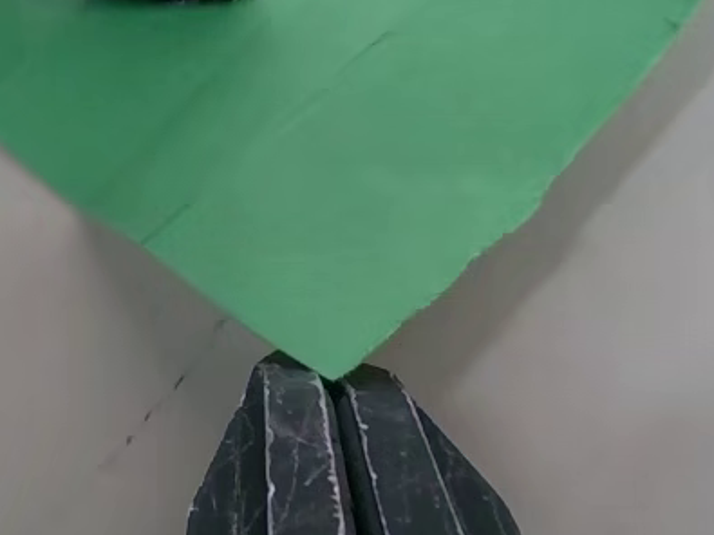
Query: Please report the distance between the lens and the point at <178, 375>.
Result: roughly 13 cm
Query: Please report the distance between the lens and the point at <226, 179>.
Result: roughly 11 cm
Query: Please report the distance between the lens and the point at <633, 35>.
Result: roughly 11 cm
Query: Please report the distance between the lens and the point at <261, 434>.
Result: roughly 7 cm
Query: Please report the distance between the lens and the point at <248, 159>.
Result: roughly 11 cm
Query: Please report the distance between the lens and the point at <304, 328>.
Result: roughly 10 cm
